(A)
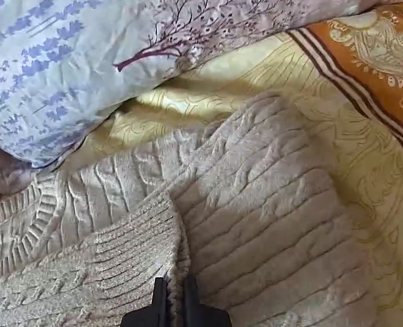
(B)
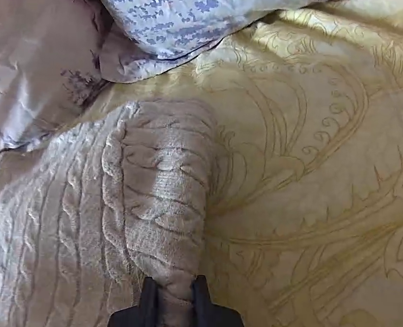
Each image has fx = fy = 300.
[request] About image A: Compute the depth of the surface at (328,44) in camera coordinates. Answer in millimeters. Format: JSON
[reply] {"value_mm": 181}
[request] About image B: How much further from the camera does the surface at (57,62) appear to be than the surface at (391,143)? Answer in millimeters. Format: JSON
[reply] {"value_mm": 96}
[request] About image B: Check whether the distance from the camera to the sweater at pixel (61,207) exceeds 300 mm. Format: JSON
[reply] {"value": false}
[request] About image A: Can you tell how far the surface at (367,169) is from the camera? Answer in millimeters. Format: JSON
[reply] {"value_mm": 133}
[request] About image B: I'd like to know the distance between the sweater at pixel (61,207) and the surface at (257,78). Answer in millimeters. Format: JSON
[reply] {"value_mm": 149}
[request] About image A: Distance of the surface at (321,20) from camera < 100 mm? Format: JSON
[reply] {"value": false}
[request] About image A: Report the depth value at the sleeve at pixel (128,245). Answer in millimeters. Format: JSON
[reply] {"value_mm": 151}
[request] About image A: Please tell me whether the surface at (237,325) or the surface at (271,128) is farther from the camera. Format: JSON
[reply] {"value": "surface at (271,128)"}
